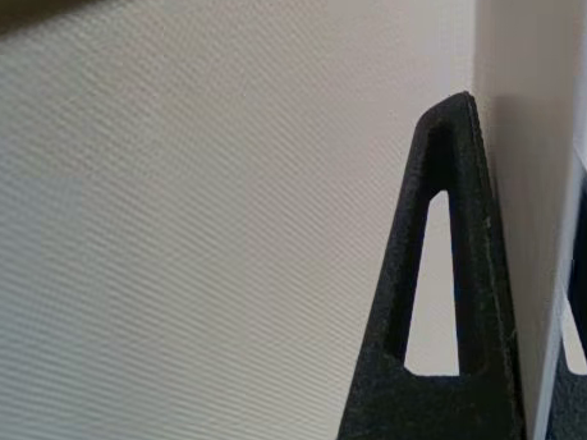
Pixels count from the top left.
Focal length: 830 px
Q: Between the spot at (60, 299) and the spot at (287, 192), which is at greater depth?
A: spot at (287, 192)
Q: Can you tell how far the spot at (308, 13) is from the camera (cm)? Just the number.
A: 21.3
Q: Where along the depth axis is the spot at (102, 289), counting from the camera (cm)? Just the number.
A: 19.9
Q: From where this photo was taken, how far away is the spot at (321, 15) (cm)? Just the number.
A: 21.6
